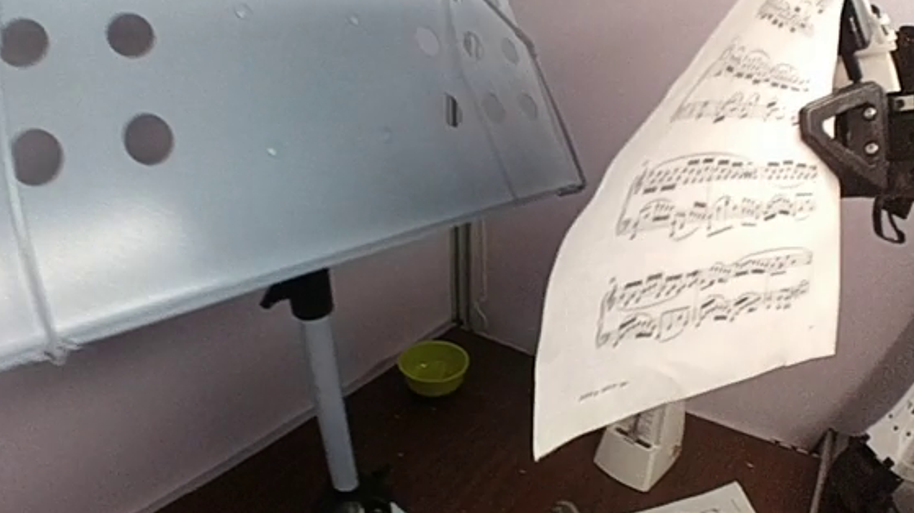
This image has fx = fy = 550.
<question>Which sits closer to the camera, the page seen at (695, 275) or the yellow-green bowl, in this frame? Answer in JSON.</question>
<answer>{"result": "page"}</answer>
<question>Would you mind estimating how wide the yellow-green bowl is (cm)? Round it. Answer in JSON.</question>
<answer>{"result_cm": 11}</answer>
